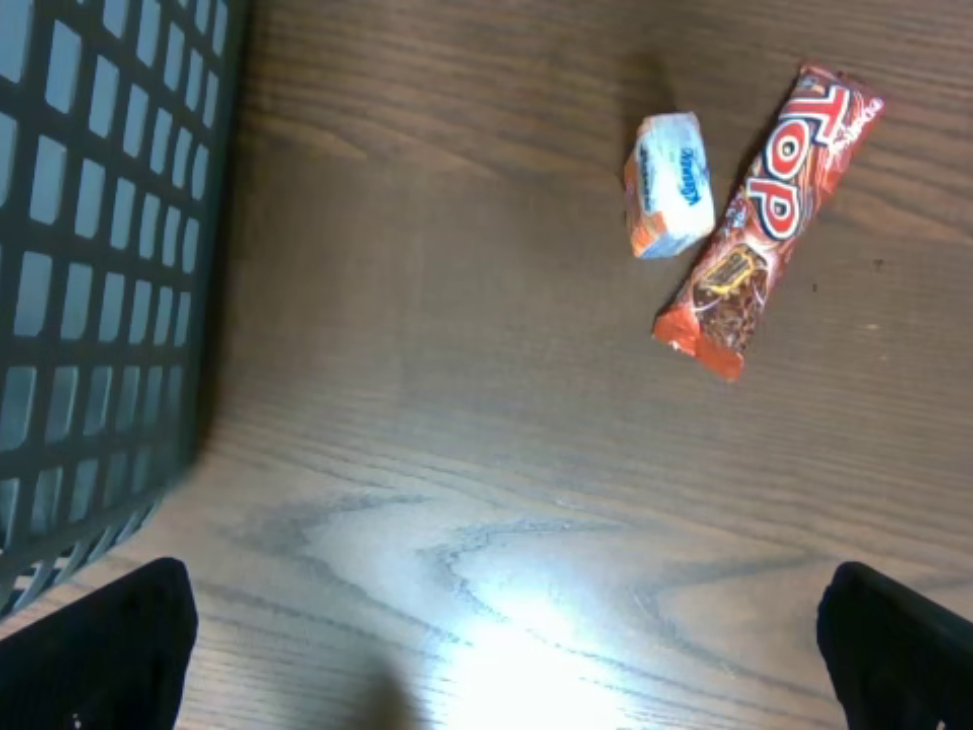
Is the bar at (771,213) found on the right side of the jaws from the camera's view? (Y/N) Y
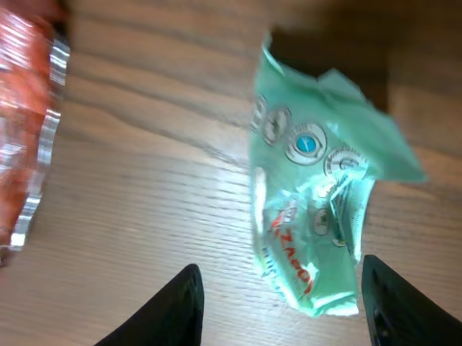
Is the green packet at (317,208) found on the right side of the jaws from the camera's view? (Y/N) Y
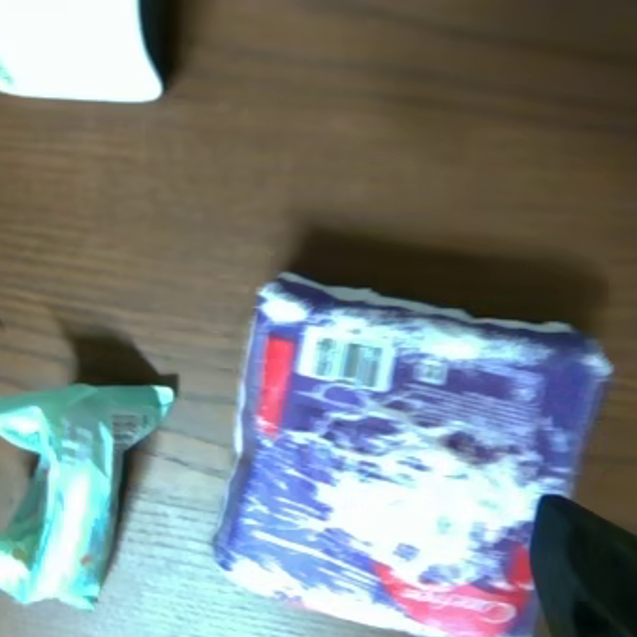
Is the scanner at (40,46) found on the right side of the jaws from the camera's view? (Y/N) N
